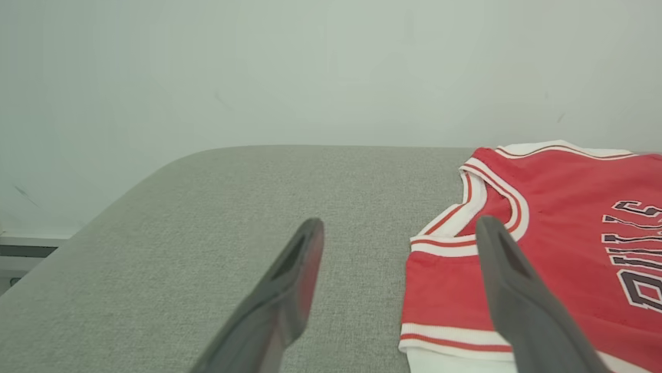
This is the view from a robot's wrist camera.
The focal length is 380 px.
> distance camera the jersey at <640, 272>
21.4 centimeters
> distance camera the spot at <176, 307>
26.9 centimeters
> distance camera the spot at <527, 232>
27.4 centimeters
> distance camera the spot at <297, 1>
60.6 centimeters
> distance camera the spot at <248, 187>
41.7 centimeters
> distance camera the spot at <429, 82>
61.6 centimeters
